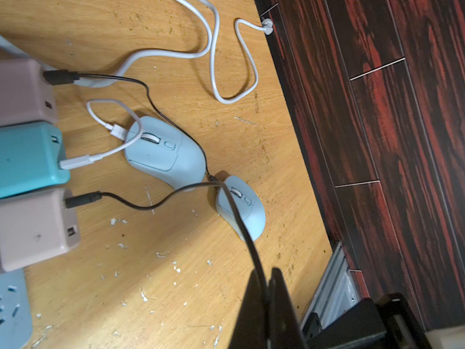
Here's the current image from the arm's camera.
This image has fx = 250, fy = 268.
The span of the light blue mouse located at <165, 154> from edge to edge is 5.6 centimetres.
